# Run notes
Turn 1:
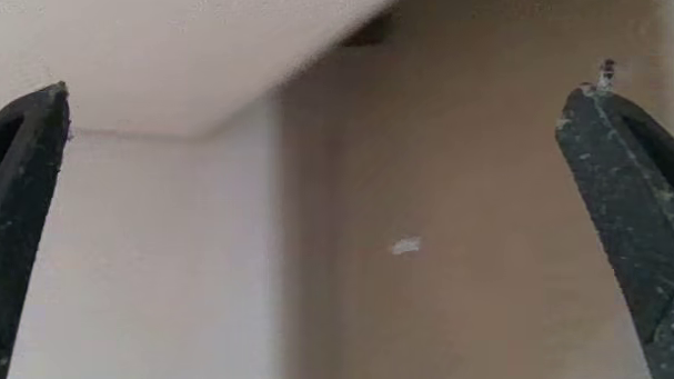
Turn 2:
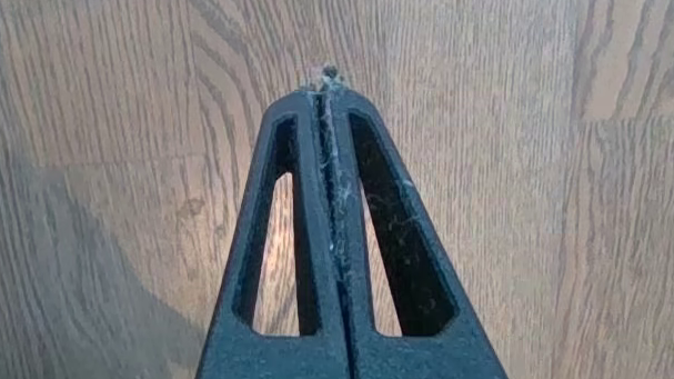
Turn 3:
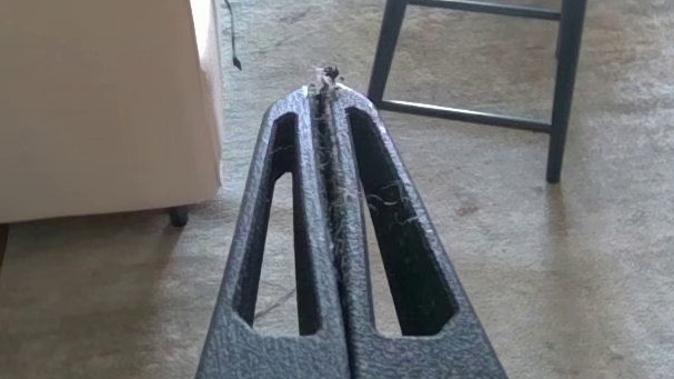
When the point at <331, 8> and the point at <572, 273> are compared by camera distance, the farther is the point at <331, 8>.
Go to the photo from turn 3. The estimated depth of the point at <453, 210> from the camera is 1363 mm.
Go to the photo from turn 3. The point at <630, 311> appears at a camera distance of 1248 mm.
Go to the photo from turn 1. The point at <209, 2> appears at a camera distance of 391 mm.
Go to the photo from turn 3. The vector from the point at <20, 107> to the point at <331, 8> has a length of 917 mm.
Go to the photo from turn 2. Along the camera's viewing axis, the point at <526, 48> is 466 mm out.
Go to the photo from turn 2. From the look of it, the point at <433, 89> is 472 mm from the camera.
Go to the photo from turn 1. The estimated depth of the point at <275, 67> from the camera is 493 mm.
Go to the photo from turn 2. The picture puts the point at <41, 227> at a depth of 491 mm.
